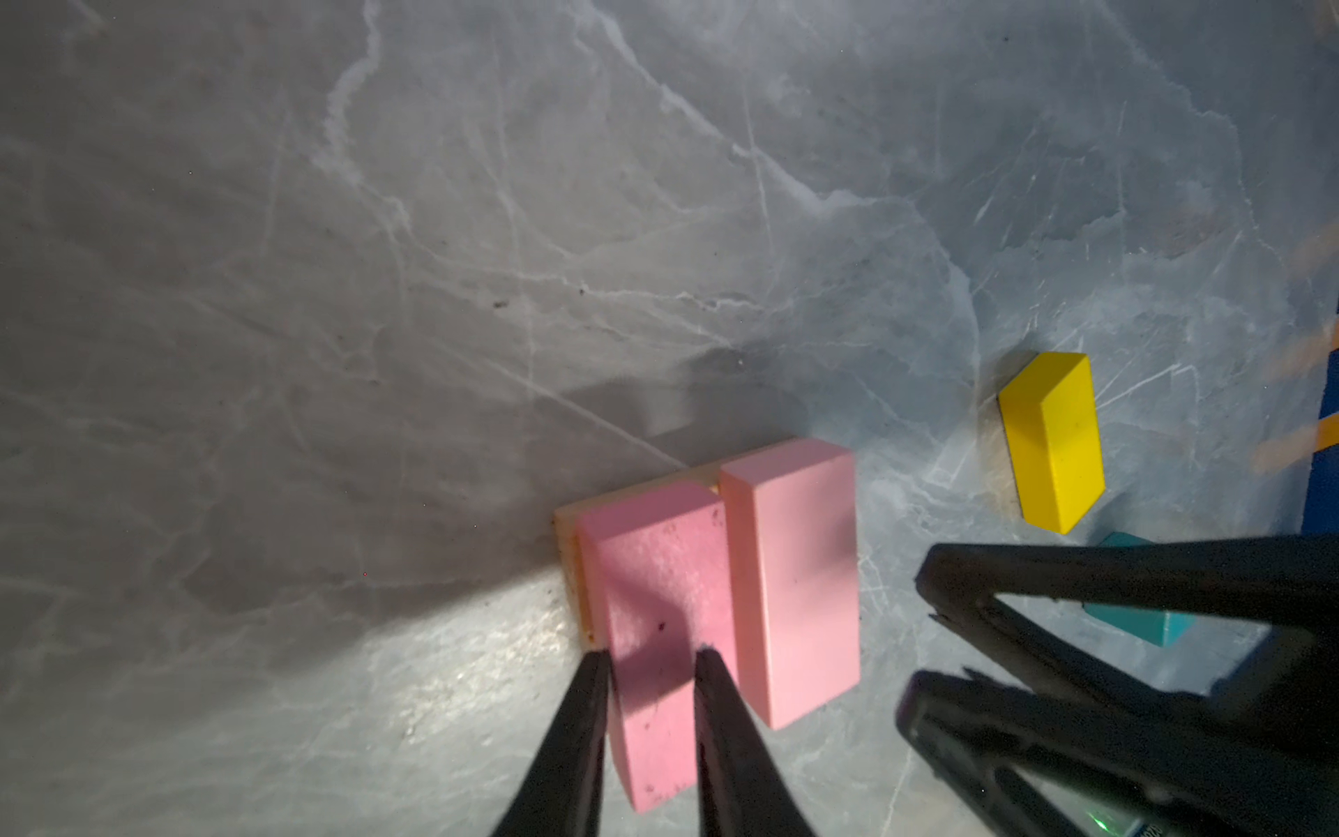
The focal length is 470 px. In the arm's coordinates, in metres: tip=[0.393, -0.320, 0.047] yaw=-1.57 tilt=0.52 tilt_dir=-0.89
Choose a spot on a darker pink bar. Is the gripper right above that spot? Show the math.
Darker pink bar: pixel (653, 566)
Spot straight below the gripper: (643, 673)
Offset right in the picture ≈ 0.003 m
Offset up in the picture ≈ 0.021 m
Picture right, in the arm's axes = (cos(yaw), sin(yaw)) = (cos(-1.57), sin(-1.57)) = (0.001, -1.000)
Picture up, in the arm's axes = (-sin(yaw), cos(yaw)) = (1.000, 0.001)
Move = offset right * picture right + offset up * picture up = 0.003 * (0.001, -1.000) + 0.021 * (1.000, 0.001) = (0.021, -0.003) m
Goal = tip + move = (0.393, -0.320) + (0.021, -0.003) = (0.414, -0.323) m
Distance to move = sqrt(0.021^2 + (-0.003)^2) = 0.021 m
Lined up (within 0.02 m)? 0.021 >= 0.02, so no
